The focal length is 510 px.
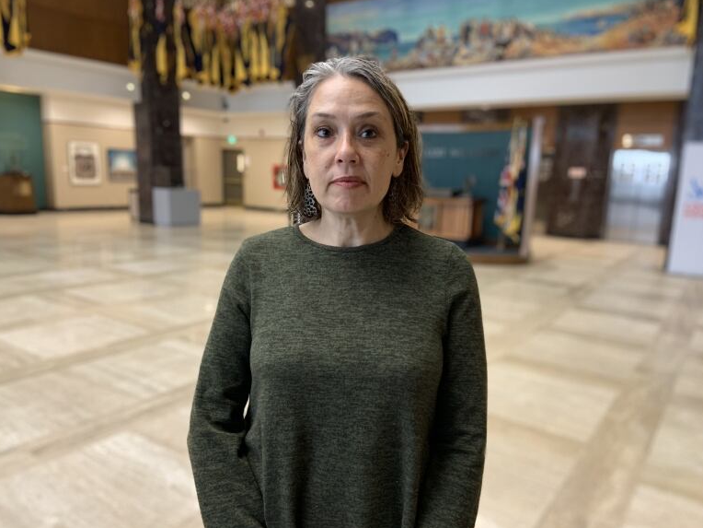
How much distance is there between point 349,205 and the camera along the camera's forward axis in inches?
46.5

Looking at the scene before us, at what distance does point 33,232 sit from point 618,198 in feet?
50.8

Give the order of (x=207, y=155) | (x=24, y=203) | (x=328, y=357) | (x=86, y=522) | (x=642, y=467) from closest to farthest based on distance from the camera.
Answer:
(x=328, y=357), (x=86, y=522), (x=642, y=467), (x=24, y=203), (x=207, y=155)

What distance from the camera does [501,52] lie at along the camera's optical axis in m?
11.9

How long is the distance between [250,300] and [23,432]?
2.70m

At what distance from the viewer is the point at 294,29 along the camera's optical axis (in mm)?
14001

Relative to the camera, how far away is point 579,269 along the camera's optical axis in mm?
9851

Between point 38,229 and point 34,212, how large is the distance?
5.06 m

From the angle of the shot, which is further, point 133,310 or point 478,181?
point 478,181

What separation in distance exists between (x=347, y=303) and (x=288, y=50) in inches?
536

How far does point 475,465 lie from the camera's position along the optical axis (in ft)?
4.00

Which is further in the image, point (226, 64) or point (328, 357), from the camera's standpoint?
point (226, 64)

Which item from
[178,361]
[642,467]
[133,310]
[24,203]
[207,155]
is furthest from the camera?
[207,155]

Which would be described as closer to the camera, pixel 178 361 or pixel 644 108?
pixel 178 361

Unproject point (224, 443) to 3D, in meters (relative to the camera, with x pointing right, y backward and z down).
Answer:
(-0.32, -1.29, 0.45)

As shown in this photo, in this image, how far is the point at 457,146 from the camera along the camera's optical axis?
37.6 ft

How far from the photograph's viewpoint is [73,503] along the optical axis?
98.3 inches

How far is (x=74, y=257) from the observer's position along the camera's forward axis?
9.34m

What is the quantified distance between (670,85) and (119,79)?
14599mm

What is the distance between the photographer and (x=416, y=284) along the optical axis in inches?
48.0

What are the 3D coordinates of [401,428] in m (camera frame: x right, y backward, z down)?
(0.11, -1.17, 0.37)

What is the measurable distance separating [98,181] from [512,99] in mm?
15325

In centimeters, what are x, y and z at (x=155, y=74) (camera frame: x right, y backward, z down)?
(-573, -1505, -553)
